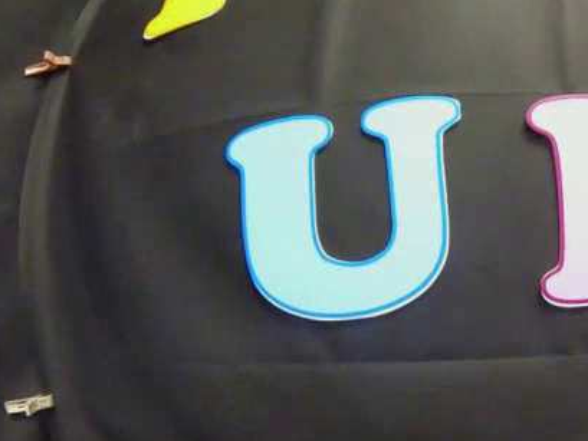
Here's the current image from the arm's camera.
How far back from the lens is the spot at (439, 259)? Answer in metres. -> About 0.524 m from the camera.
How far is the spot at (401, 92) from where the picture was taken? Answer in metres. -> I'd estimate 0.585 m.
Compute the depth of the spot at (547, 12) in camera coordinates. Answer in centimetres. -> Looks like 53.6 cm.
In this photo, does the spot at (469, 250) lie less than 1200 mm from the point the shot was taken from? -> yes
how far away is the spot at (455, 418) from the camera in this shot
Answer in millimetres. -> About 483 mm.
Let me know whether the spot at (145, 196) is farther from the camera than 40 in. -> no
